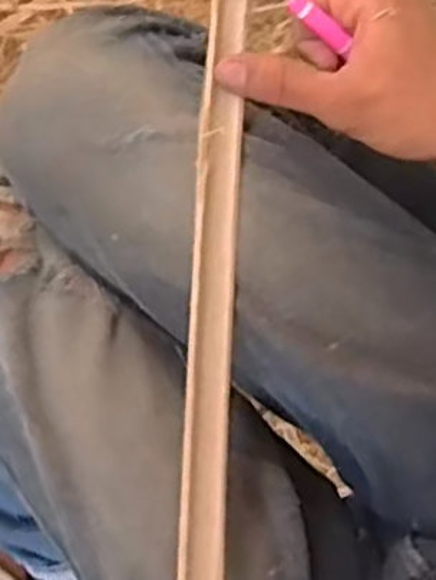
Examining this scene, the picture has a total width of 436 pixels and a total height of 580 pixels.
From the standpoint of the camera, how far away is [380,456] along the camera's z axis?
0.459 m

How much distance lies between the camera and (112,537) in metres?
0.459

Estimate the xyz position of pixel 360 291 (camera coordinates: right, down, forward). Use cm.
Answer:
(7.0, 0.0, 42.7)

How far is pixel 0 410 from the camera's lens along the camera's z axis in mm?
483

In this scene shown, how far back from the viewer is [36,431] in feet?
1.495

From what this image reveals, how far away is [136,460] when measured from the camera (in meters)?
0.450

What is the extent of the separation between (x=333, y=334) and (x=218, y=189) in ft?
0.294

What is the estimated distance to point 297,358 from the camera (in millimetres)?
431

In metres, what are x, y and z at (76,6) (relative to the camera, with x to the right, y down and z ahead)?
(-0.140, -0.283, 0.869)

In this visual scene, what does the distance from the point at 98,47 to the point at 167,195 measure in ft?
0.275

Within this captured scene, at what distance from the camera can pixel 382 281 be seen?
1.404 ft

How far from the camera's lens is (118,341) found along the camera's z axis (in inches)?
18.73

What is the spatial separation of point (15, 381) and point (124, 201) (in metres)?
0.108

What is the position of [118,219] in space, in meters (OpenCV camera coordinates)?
(-0.049, -0.035, 0.437)

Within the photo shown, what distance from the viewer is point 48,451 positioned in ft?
1.493
